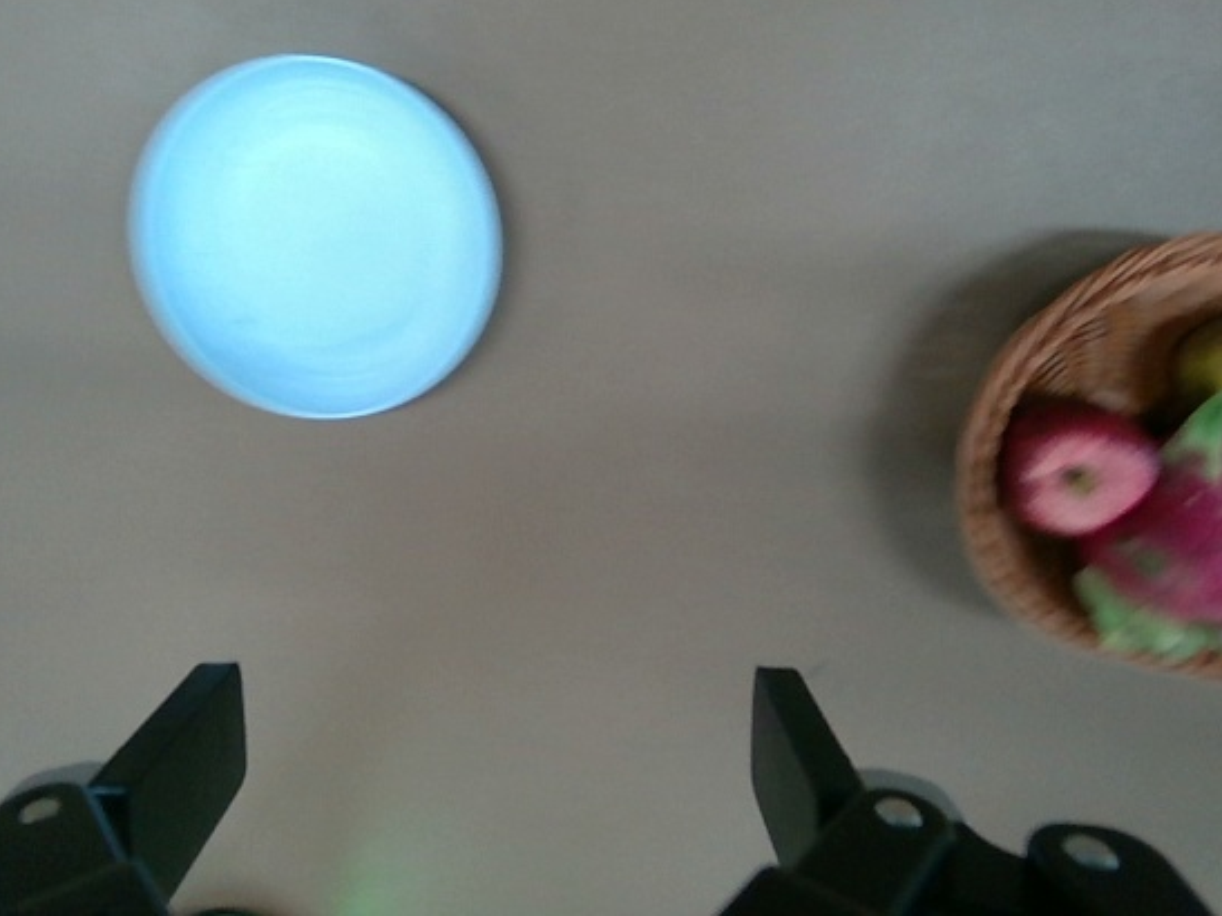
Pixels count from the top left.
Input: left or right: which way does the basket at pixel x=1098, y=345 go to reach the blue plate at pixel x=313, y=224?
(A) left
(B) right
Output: A
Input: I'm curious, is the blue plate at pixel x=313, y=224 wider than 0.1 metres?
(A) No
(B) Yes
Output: B
